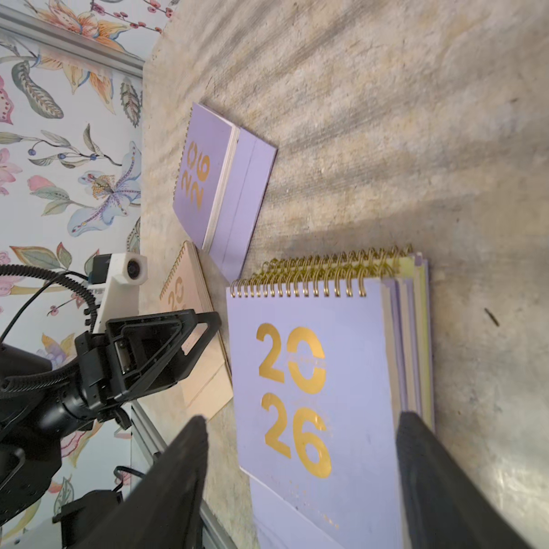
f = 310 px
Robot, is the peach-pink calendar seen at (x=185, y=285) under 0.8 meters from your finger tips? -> yes
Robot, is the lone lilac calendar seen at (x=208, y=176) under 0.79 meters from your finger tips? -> yes
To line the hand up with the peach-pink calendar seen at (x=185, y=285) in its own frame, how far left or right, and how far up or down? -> 0.162 meters to the left, 0.135 meters down
